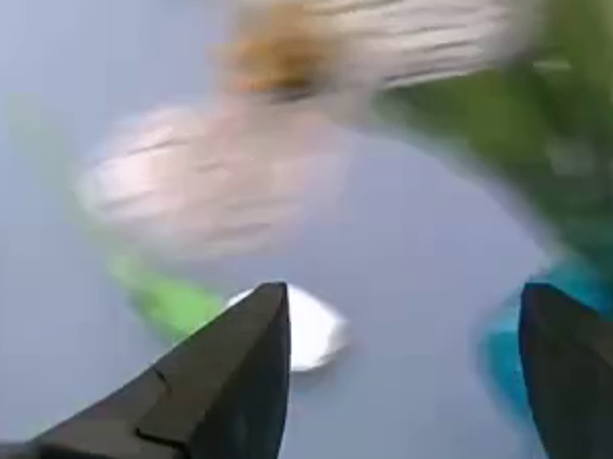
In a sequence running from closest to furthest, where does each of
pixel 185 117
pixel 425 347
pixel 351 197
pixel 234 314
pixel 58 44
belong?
1. pixel 234 314
2. pixel 425 347
3. pixel 351 197
4. pixel 185 117
5. pixel 58 44

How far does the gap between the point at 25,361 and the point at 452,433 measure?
0.709 feet

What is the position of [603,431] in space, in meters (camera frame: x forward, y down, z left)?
(0.076, 0.023, -0.035)

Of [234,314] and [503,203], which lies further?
[503,203]

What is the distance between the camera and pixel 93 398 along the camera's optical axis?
32.4cm

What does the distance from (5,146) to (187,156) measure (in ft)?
0.46

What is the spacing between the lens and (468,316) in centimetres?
29.6

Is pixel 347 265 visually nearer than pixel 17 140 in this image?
Yes

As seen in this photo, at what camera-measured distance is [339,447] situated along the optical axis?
0.28 m

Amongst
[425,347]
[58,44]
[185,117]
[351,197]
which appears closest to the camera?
[425,347]

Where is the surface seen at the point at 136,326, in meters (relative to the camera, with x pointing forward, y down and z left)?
(0.341, 0.049, 0.085)

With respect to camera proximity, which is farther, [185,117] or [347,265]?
[185,117]

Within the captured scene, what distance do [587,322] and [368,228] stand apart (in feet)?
0.82

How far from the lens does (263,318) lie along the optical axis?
0.297 feet

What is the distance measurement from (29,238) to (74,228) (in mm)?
28

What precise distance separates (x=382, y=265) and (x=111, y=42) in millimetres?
290

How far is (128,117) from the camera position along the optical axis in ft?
1.43

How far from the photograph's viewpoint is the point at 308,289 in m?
0.33

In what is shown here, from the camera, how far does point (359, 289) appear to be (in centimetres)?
31.9

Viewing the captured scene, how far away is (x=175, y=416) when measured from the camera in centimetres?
6.5

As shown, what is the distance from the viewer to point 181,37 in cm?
47.1

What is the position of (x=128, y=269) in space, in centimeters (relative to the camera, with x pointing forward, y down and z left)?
(36.3, 2.1, 9.5)

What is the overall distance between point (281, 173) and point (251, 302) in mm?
279
